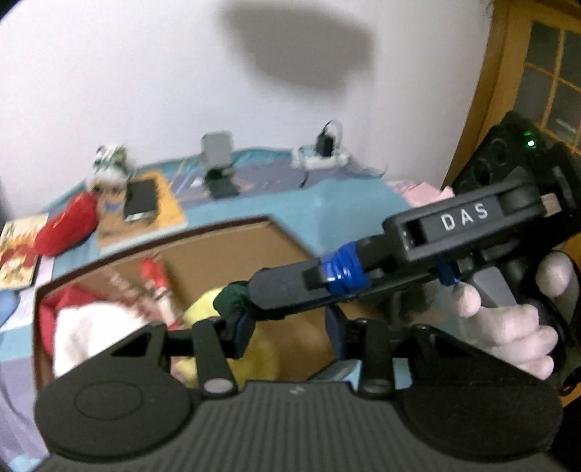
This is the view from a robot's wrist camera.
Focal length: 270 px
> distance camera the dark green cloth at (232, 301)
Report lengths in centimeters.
roughly 12.6 cm
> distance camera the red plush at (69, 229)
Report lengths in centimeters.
roughly 35.8 cm
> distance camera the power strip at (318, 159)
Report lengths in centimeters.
roughly 74.2 cm
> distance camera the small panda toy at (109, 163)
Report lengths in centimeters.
roughly 46.7 cm
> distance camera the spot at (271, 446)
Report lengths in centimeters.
roughly 4.0 cm
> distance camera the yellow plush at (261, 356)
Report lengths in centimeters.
roughly 26.3 cm
